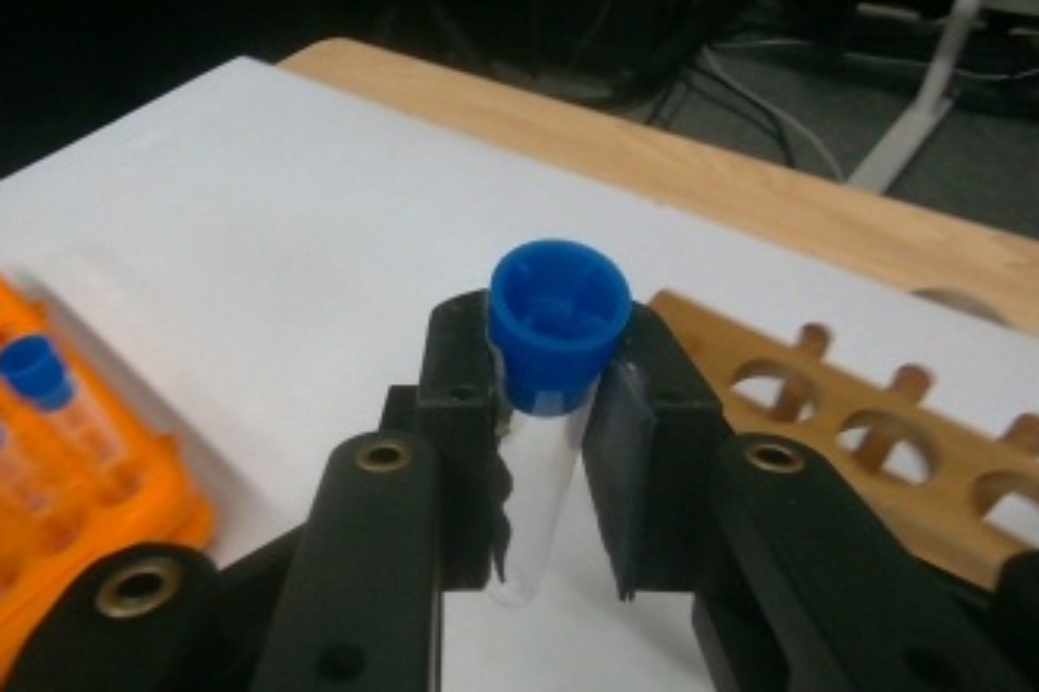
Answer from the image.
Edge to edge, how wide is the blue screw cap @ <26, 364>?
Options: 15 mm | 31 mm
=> 15 mm
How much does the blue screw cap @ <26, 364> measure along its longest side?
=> 22 mm.
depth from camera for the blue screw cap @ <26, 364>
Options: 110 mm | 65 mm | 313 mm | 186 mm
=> 186 mm
